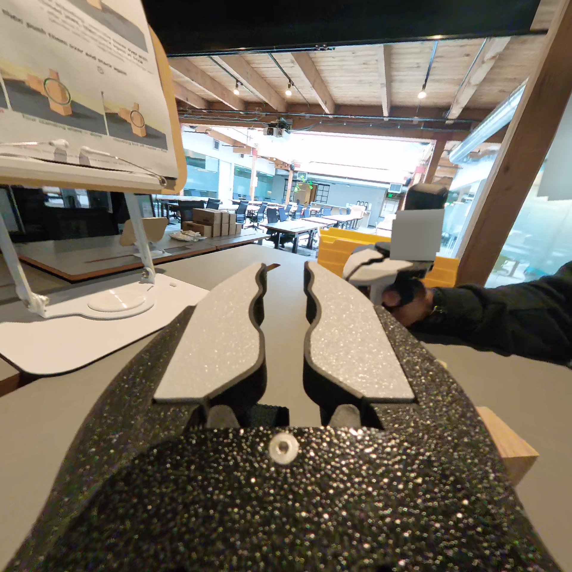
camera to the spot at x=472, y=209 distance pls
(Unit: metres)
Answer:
In this image, the depth of the spot at x=472, y=209 is roughly 4.42 metres.
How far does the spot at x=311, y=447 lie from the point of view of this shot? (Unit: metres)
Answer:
Along the camera's viewing axis, the spot at x=311, y=447 is 0.05 metres out.
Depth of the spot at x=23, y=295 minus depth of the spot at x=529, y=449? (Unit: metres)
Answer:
In this image, the spot at x=23, y=295 is behind the spot at x=529, y=449 by roughly 0.09 metres.
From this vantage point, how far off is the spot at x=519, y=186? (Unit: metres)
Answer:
Relative to the camera, the spot at x=519, y=186 sits at a depth of 1.35 metres.
